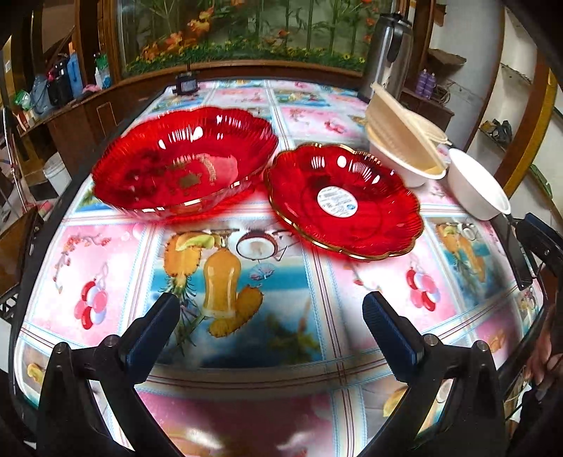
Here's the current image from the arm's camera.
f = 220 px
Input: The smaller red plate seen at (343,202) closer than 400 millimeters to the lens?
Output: yes
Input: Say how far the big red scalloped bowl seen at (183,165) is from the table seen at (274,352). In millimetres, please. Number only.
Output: 227
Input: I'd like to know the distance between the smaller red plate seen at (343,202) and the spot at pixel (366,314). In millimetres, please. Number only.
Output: 138
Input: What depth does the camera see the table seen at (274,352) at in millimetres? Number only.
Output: 125
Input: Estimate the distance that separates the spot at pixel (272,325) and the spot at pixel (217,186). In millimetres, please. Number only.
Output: 152
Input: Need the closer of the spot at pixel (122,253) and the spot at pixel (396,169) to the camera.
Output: spot at pixel (122,253)
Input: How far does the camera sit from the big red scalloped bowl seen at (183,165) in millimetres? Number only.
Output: 245
